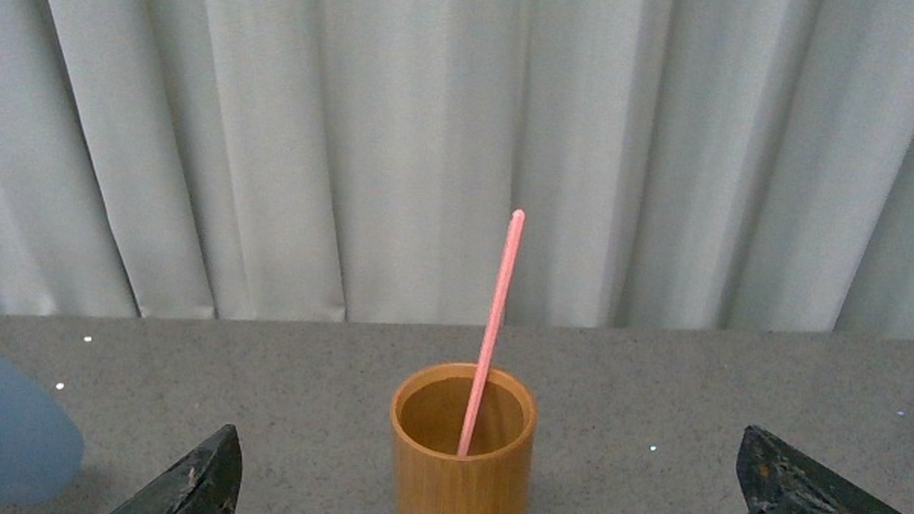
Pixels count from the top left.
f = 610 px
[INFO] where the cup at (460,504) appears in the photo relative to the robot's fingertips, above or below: below
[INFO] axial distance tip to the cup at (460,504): 5.9 in
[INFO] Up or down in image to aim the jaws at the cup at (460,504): down
